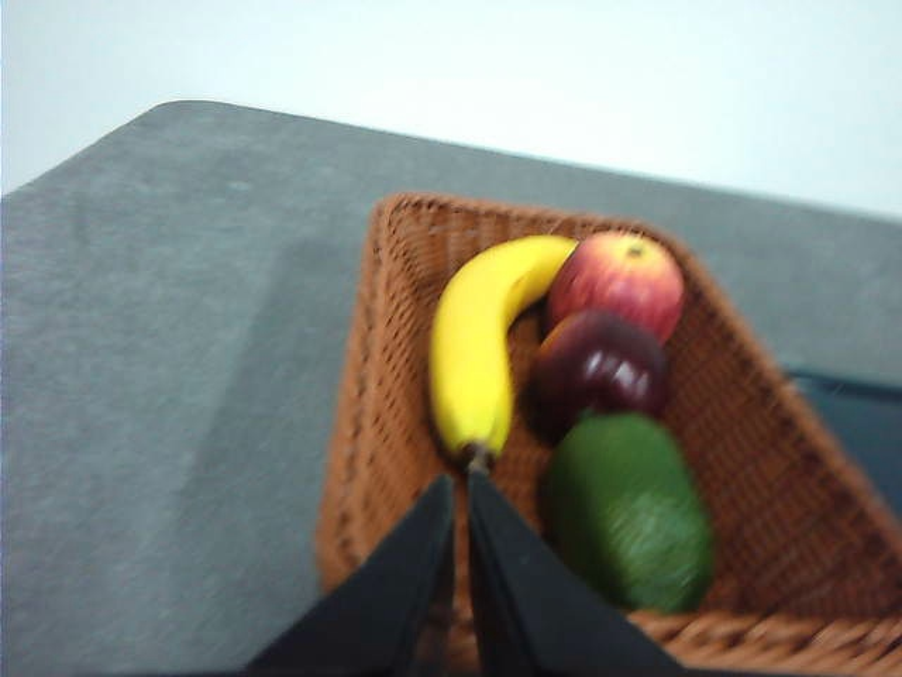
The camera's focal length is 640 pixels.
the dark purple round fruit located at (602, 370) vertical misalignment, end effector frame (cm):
down by 4
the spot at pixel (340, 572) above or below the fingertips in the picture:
below
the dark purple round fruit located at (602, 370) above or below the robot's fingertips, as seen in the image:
above
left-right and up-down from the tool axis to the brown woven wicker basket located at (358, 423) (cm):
left by 4, down by 3
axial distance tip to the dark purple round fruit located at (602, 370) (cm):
15
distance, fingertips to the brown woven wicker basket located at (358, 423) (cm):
10
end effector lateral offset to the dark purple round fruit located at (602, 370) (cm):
right by 6
